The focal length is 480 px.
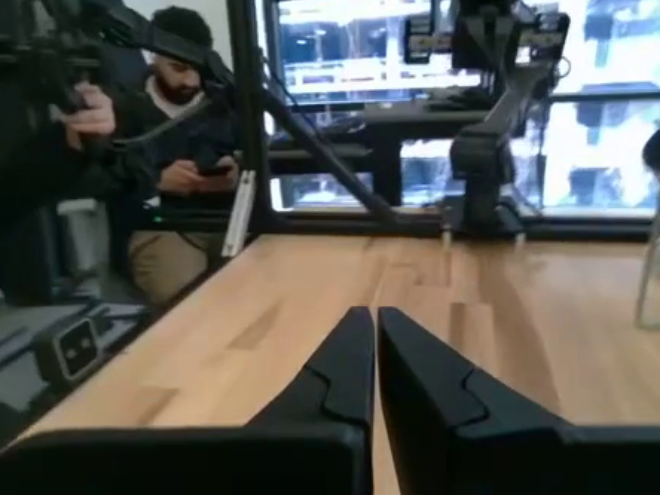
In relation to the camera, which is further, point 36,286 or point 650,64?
point 650,64

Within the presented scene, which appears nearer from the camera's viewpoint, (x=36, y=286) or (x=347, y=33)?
(x=36, y=286)

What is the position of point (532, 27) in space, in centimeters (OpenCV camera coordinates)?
(22.8, -24.8, 53.2)

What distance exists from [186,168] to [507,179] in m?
1.028

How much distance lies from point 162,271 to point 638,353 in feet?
4.200

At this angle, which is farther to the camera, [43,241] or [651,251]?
[43,241]

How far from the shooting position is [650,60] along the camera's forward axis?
121.18 inches

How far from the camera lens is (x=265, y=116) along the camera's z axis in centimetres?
76.8

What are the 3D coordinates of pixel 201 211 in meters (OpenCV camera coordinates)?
(-0.237, -0.066, 0.890)

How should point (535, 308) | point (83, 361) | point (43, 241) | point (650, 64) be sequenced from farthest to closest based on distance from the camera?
point (650, 64) > point (43, 241) > point (535, 308) > point (83, 361)

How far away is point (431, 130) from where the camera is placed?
1.170 metres

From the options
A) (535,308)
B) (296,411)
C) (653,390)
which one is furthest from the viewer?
(535,308)

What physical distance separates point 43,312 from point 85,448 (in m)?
2.912

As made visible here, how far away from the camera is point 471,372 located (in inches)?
2.86

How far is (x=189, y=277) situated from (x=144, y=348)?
0.966m

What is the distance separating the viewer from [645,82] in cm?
311.4

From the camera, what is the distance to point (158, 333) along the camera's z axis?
1.690 feet

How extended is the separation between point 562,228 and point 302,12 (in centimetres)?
323.5

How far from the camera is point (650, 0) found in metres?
3.012

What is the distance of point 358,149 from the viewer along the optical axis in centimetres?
128.2

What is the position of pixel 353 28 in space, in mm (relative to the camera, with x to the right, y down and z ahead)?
(164, -1560, 3405)

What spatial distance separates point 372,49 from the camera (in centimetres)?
341.7

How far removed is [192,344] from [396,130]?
0.879 metres
